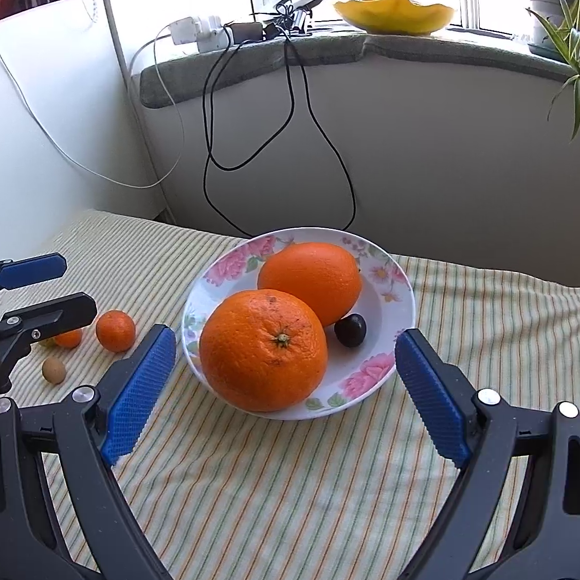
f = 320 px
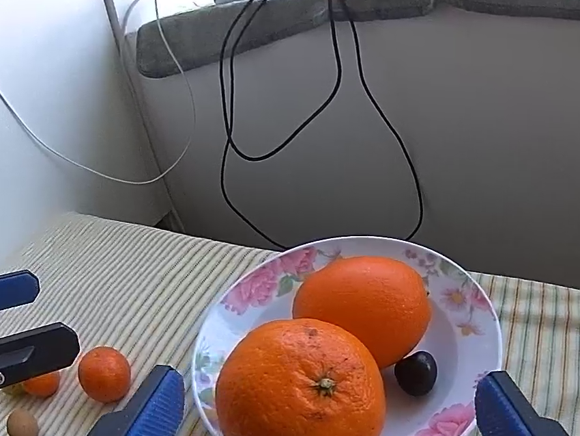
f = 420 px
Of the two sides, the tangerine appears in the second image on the left.
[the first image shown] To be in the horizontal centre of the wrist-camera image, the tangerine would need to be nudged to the right.
